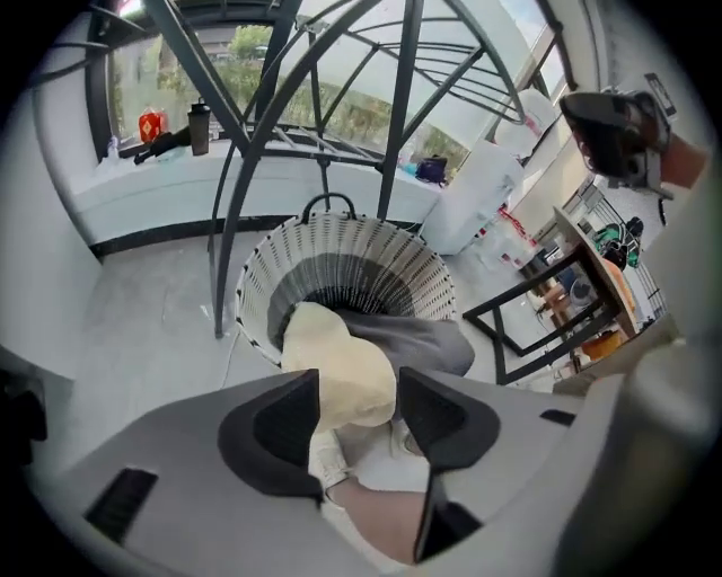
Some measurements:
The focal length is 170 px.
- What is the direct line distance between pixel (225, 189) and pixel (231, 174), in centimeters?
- Approximately 7.7 centimeters.
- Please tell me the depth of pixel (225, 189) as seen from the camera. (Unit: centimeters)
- Approximately 54.3 centimeters.
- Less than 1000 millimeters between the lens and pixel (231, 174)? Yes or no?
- Yes.
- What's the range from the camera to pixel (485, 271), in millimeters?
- Approximately 1477 millimeters.
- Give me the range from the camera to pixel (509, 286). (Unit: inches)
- Approximately 60.4 inches.
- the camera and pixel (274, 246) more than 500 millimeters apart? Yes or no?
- No.
